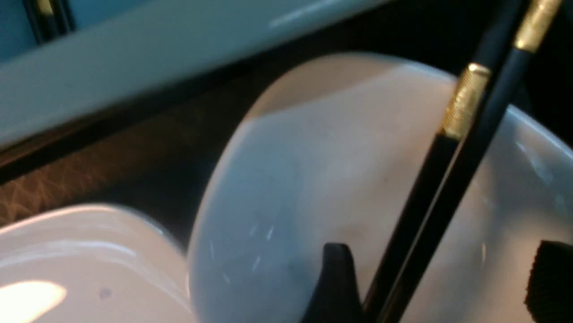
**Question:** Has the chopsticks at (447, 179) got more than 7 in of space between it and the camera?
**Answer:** nope

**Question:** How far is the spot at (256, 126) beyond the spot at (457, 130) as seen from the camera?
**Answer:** about 0.8 in

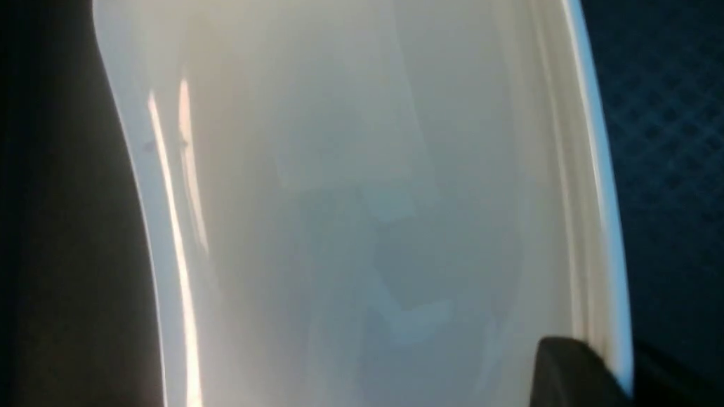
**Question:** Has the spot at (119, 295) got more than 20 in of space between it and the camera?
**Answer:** nope

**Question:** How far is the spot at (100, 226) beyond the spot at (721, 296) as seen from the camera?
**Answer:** about 2.4 in

